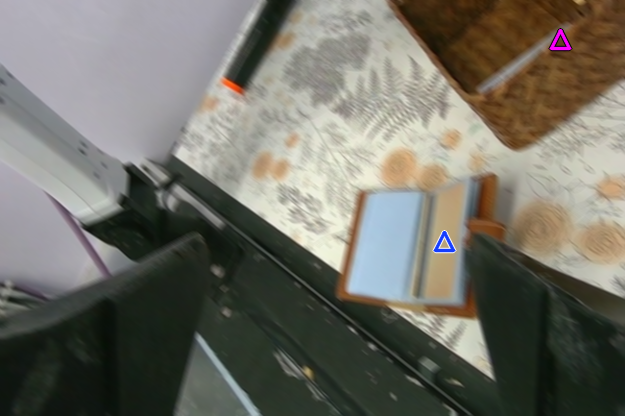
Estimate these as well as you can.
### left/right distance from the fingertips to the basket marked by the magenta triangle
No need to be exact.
right 136 mm

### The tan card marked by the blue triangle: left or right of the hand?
right

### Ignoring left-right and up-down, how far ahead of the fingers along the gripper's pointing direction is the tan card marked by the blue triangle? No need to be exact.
104 mm

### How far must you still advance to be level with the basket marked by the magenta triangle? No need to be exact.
166 mm

